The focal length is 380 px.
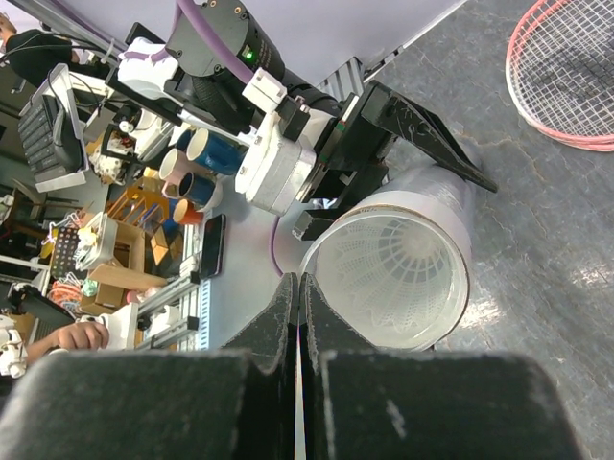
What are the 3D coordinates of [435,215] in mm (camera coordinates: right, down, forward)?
(59, -7, 169)

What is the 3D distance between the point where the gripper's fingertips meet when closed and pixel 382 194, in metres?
0.068

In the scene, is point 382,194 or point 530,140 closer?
point 382,194

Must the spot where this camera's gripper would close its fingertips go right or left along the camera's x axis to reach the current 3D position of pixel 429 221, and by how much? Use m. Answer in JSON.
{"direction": "right", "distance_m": 0.056}

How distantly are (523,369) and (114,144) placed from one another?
248.5 centimetres

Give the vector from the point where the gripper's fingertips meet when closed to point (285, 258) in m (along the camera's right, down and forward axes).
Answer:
(-0.034, 0.029, 0.543)

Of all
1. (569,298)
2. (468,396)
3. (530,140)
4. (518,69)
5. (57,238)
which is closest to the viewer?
(468,396)

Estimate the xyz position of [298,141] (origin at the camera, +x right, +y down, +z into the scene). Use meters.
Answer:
(-0.003, -0.049, 0.207)

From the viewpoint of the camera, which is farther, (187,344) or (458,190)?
(187,344)

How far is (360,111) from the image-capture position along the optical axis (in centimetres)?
24.1

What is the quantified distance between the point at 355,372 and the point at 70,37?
0.849 m

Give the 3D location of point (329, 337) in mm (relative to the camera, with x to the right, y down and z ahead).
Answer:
(6, 24, 85)

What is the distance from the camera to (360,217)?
0.167m

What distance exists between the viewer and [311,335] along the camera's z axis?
0.283 ft

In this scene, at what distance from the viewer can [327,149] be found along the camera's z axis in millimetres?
258

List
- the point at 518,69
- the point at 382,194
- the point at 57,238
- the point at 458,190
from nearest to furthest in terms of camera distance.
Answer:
the point at 382,194, the point at 458,190, the point at 518,69, the point at 57,238

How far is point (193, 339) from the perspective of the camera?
803mm

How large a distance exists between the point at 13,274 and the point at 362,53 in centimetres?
443.5

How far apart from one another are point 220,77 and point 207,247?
66.2 cm

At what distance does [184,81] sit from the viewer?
34.2 cm

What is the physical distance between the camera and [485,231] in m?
0.457

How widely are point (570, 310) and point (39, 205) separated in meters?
5.564

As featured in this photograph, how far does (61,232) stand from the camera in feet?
11.252

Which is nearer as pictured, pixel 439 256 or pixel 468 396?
pixel 468 396

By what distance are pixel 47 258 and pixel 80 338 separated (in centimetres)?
399.0

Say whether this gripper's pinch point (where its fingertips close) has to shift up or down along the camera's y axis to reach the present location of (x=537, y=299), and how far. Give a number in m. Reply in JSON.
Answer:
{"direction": "down", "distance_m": 0.052}

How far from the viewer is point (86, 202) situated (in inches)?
169.21
